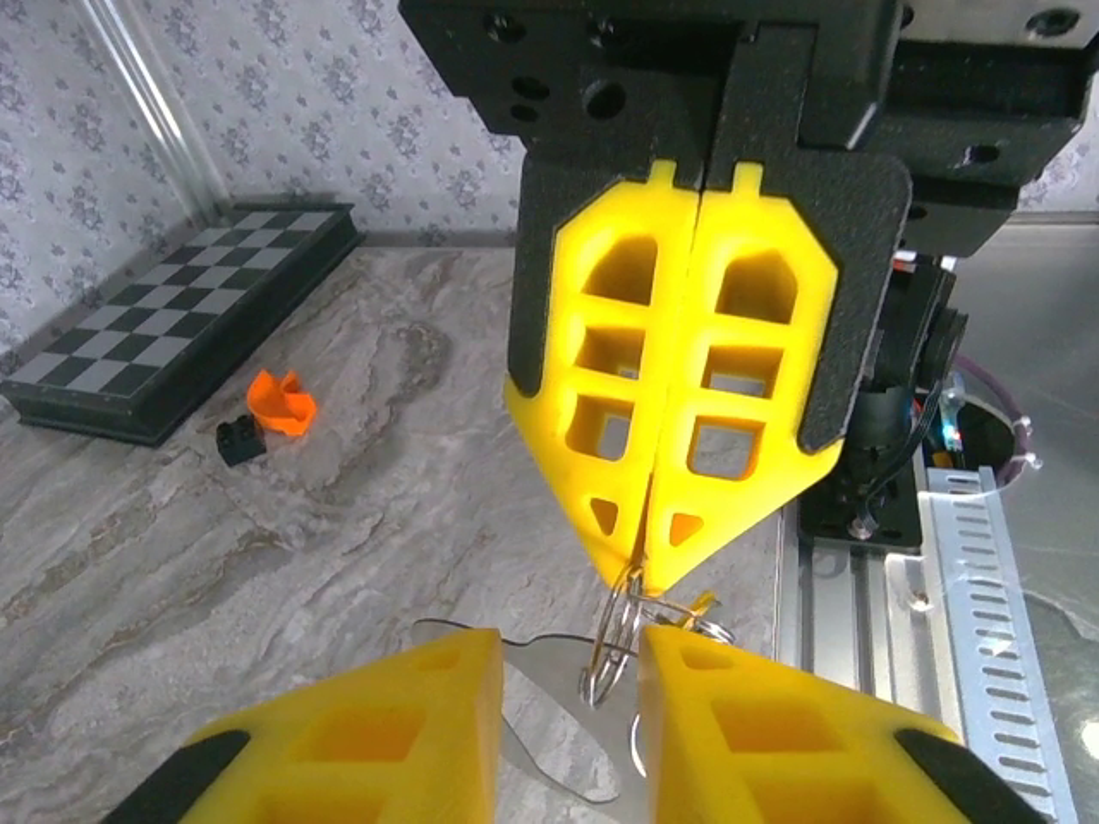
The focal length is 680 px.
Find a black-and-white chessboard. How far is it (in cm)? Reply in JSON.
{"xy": [131, 369], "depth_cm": 58.8}
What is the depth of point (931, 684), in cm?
34.4
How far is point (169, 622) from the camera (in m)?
0.44
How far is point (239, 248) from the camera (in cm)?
73.7
